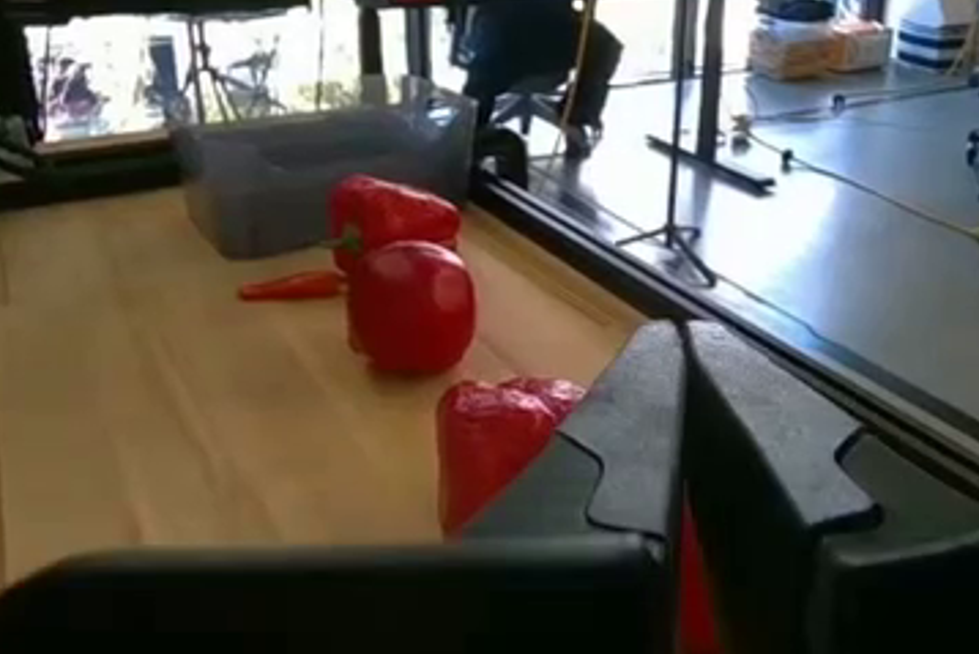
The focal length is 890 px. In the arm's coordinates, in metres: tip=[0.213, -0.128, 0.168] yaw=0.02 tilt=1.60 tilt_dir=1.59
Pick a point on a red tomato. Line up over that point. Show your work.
Red tomato: pixel (414, 299)
Going straight down, the gripper lands: below the picture
Error right in the picture ≈ -0.099 m
Error up in the picture ≈ 0.297 m
Picture right, in the arm's axes = (cos(yaw), sin(yaw)) = (cos(0.02), sin(0.02)) = (1.000, 0.020)
Picture up, in the arm's axes = (-sin(yaw), cos(yaw)) = (-0.020, 1.000)
Move = error right * picture right + error up * picture up = -0.099 * (1.000, 0.020) + 0.297 * (-0.020, 1.000) = (-0.105, 0.295) m
Goal = tip + move = (0.213, -0.128) + (-0.105, 0.295) = (0.108, 0.167) m
Length of the move = sqrt((-0.105)^2 + 0.295^2) = 0.313 m
Lined up to begin with (within 0.02 m)? 0.313 >= 0.02, so no
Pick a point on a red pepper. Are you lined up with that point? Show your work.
Red pepper: pixel (389, 214)
Going straight down, the gripper lands: below the picture
Error right in the picture ≈ -0.132 m
Error up in the picture ≈ 0.391 m
Picture right, in the arm's axes = (cos(yaw), sin(yaw)) = (cos(0.02), sin(0.02)) = (1.000, 0.020)
Picture up, in the arm's axes = (-sin(yaw), cos(yaw)) = (-0.020, 1.000)
Move = error right * picture right + error up * picture up = -0.132 * (1.000, 0.020) + 0.391 * (-0.020, 1.000) = (-0.140, 0.388) m
Goal = tip + move = (0.213, -0.128) + (-0.140, 0.388) = (0.073, 0.260) m
Length of the move = sqrt((-0.140)^2 + 0.388^2) = 0.412 m
Lined up (within 0.02 m)? 0.412 >= 0.02, so no
